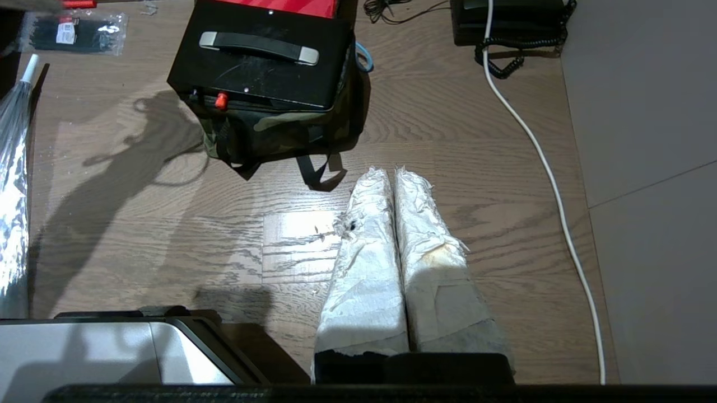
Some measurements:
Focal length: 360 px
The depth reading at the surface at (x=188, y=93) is 24 inches.
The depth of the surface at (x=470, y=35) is 29 inches.
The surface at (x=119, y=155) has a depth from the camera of 28 inches.
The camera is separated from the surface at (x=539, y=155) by 27 inches.
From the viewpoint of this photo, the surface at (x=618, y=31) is 22 inches away.
